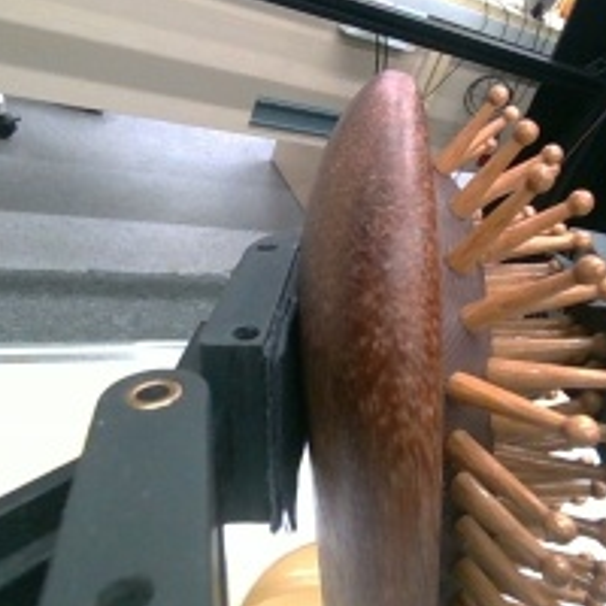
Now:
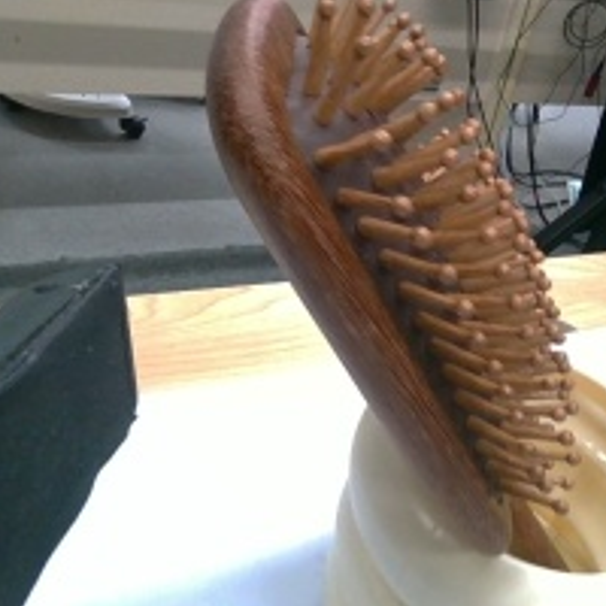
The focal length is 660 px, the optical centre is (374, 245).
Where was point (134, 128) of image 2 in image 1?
[4, 127]
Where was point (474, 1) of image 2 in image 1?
[382, 57]
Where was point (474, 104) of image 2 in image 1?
hidden
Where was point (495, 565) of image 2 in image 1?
out of view
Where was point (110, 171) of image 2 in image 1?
out of view
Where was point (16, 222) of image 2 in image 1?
out of view
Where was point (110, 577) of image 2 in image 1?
out of view
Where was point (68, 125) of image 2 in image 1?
out of view
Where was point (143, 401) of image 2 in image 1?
out of view
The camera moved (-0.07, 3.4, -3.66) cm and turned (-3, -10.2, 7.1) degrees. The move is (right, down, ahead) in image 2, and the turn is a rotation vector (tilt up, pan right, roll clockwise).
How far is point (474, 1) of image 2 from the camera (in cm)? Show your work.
Match in image 1: (382, 57)
Lens distortion: small
Without the rotation = (382, 57) rotated by (3, 10.2, -7.1) degrees = (475, 9)
Parallax in y = 9 − 1 = 8 px, too small to triangulate
Depth by eye ≈ 137.0 cm
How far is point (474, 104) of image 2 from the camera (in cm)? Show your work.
Match in image 1: hidden, so can't triangulate
Depth by eye ≈ 153.5 cm
